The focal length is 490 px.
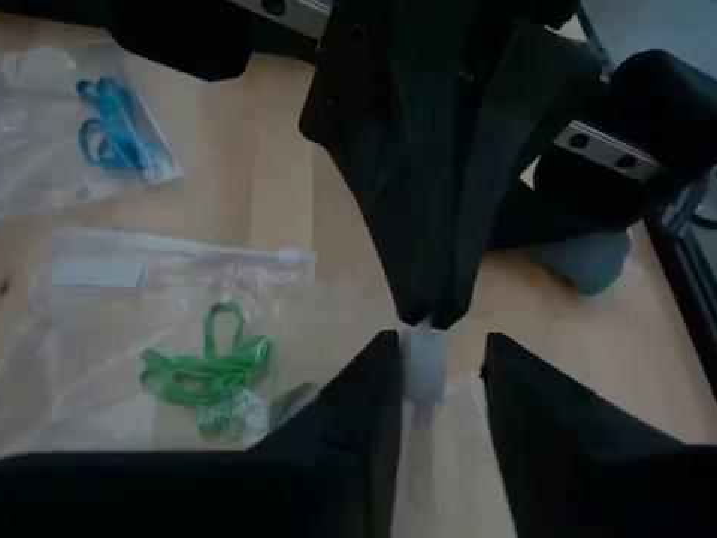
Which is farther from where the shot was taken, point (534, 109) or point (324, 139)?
point (324, 139)

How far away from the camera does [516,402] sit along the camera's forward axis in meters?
0.080

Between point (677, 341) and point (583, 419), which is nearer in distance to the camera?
point (583, 419)

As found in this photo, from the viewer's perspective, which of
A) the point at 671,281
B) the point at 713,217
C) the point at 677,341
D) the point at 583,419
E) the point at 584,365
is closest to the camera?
the point at 583,419

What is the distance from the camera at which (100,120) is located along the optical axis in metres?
0.357

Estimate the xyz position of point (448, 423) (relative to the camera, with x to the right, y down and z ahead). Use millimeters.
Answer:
(56, 96, 298)

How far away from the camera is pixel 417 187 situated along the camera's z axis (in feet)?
0.349

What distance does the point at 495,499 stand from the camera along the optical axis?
0.280 metres

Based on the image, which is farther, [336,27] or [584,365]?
[584,365]

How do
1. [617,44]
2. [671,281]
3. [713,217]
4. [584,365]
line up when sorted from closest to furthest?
[584,365] < [671,281] < [713,217] < [617,44]

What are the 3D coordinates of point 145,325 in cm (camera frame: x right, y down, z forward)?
(-12.4, 3.3, 29.3)

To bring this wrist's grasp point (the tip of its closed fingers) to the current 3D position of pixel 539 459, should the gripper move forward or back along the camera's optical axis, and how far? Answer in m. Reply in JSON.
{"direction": "back", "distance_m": 0.037}

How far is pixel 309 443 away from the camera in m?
0.061

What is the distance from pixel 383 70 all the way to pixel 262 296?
0.210 metres

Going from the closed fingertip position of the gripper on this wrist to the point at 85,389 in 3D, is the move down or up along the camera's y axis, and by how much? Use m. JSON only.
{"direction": "down", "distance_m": 0.046}

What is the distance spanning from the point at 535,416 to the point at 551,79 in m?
0.091

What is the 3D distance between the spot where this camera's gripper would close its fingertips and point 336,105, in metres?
0.078

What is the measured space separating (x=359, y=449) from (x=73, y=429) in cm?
25.5

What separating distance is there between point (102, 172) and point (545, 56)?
30.8 centimetres

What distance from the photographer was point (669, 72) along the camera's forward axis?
0.450ft

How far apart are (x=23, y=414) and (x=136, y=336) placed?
0.064 metres

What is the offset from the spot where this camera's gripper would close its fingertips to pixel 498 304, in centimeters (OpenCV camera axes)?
(8.4, 0.7, 24.1)

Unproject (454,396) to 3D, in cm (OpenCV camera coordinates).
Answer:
(6.2, 8.2, 30.7)

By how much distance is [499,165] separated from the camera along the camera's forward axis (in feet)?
0.377

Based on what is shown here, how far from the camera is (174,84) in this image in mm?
394

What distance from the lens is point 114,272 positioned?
0.305m

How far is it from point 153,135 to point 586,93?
1.028 feet
